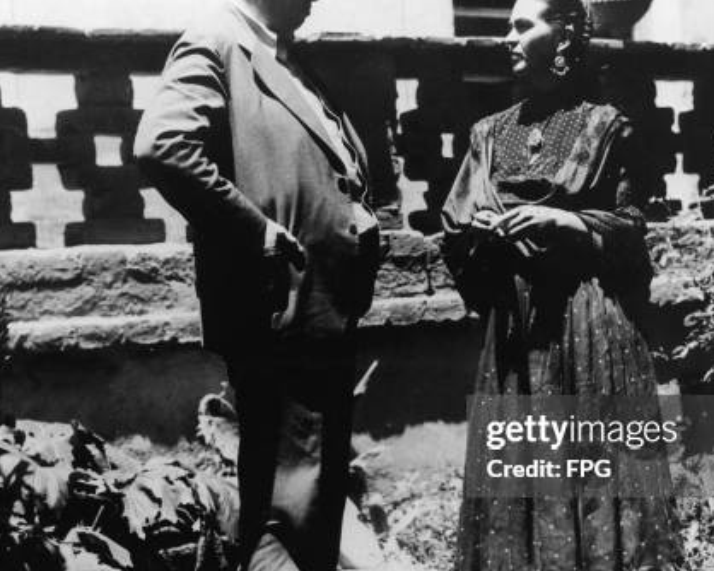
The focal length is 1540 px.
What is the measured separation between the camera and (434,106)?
4.85 meters

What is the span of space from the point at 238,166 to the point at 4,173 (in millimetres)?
1260

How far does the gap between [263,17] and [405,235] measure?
1.30 meters

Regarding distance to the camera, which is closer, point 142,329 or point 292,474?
point 292,474

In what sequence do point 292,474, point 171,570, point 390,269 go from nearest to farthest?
point 292,474 < point 171,570 < point 390,269

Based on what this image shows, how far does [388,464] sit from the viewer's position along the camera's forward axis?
463cm

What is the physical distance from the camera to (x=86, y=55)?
4.54 metres

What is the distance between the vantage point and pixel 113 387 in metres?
4.42

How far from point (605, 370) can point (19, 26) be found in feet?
6.43

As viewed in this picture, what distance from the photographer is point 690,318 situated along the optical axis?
5.02 m

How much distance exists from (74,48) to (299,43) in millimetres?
673

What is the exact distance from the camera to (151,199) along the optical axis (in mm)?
4820

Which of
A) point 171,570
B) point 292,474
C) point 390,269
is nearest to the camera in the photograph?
point 292,474

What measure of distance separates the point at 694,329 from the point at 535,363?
1.30 meters

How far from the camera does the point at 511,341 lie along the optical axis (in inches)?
154

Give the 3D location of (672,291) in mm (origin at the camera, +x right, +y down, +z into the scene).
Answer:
(1024, 19, 5006)

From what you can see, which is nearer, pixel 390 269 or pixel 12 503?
pixel 12 503

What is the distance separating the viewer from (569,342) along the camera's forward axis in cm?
388

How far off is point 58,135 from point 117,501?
1176mm

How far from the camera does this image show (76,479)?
394cm

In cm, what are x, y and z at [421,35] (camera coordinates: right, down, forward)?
(21, -81, 502)

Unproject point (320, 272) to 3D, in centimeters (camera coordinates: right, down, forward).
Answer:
(-8, -3, 346)

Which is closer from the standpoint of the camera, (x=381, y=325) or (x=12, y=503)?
(x=12, y=503)
